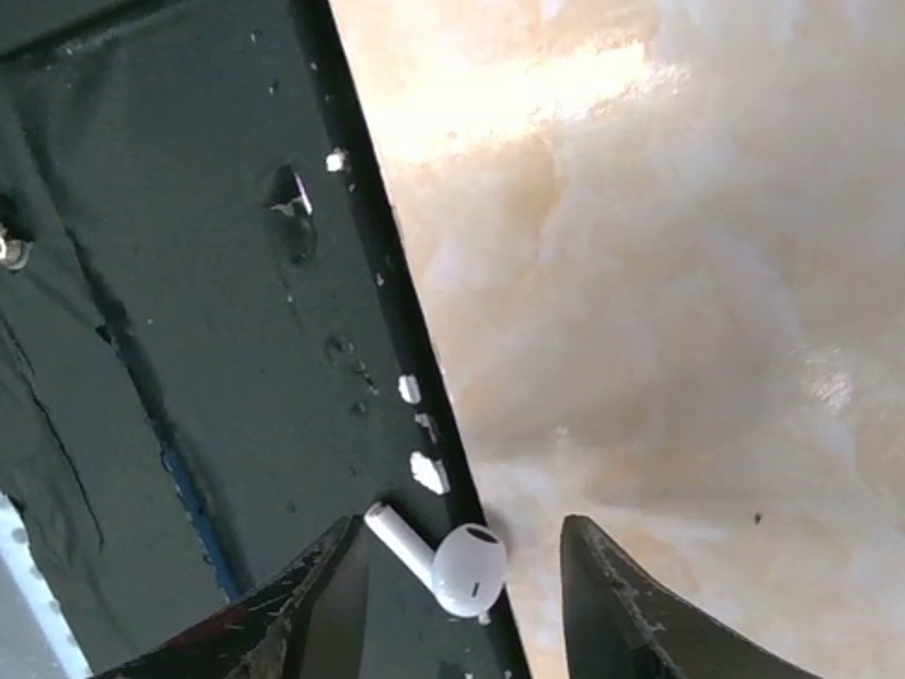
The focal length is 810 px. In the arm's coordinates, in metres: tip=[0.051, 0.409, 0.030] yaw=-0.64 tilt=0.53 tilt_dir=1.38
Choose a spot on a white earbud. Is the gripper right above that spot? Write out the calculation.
White earbud: pixel (460, 570)
Going straight down, the gripper lands at: (486, 486)
Offset right in the image: about -0.004 m
Offset up in the image: about -0.017 m
Image right, in the arm's axes = (cos(yaw), sin(yaw)) = (cos(-0.64), sin(-0.64)) = (0.802, -0.597)
Image up, in the arm's axes = (-sin(yaw), cos(yaw)) = (0.597, 0.802)
Move = offset right * image right + offset up * image up = -0.004 * (0.802, -0.597) + (-0.017) * (0.597, 0.802) = (-0.013, -0.011) m
Goal = tip + move = (0.051, 0.409) + (-0.013, -0.011) = (0.038, 0.398) m
Distance to move = sqrt((-0.013)^2 + (-0.011)^2) = 0.017 m
Lined up (within 0.02 m)? 0.017 < 0.02, so yes
